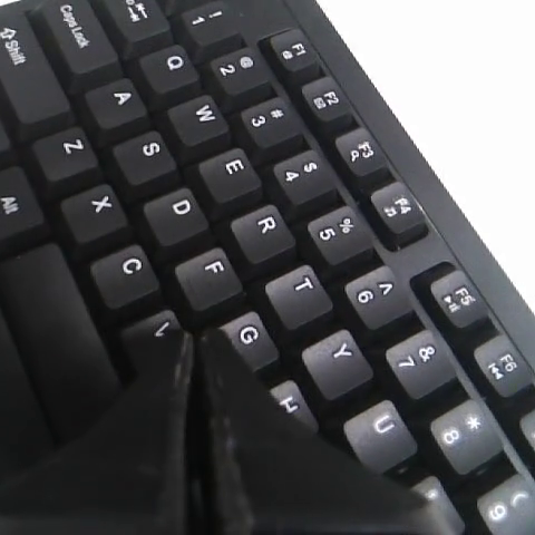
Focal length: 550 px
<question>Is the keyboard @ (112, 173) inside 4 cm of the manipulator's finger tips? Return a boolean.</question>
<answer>False</answer>
